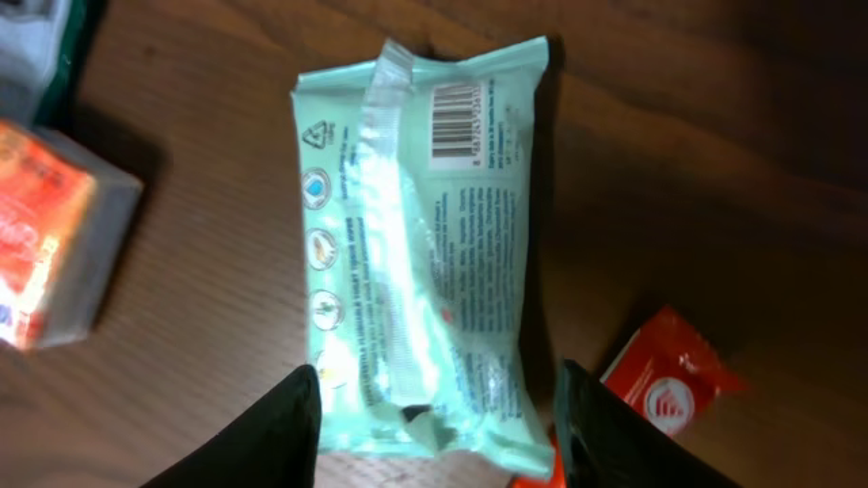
Sweeping your eyes across from the right edge, would the red packet at (667, 374) be seen before or after the midpoint?
Before.

Would pushing the blue-green packet at (414, 124) to the right, as seen from the camera, move it toward the red packet at (667, 374)?
Yes.

If a level laser beam moves upward across the image from its bottom, which of the blue-green packet at (414, 124) or the red packet at (667, 374) does it cross first?
The red packet.

If you spun the picture half a turn, which of the blue-green packet at (414, 124) or the red packet at (667, 374) would sit higher in the frame?
The red packet.

